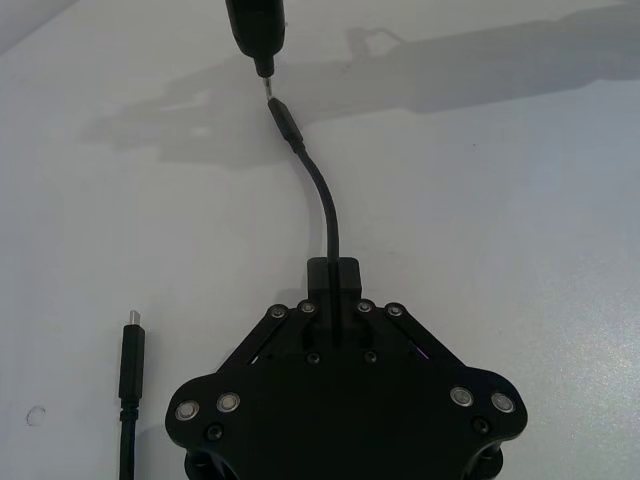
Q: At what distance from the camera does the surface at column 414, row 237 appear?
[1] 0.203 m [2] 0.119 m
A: [1]
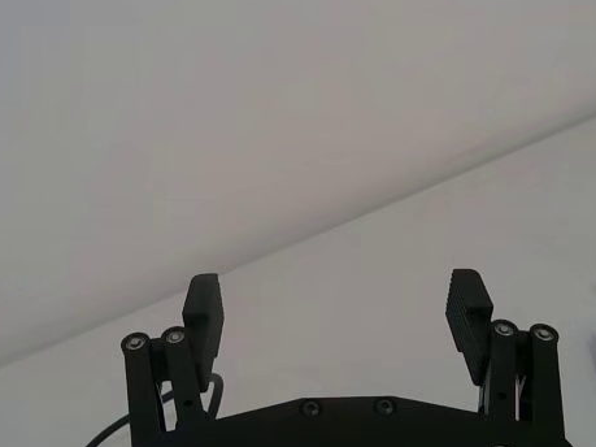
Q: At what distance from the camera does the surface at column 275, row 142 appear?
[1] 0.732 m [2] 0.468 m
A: [2]
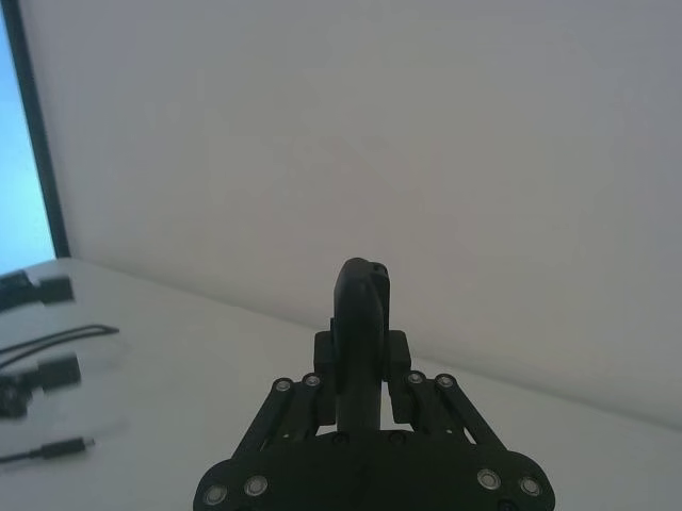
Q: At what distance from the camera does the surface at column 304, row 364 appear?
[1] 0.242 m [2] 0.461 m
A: [2]
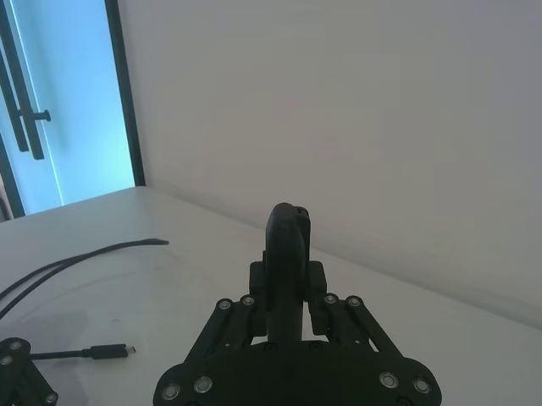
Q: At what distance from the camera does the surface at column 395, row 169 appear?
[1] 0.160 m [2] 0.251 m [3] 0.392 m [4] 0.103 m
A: [3]
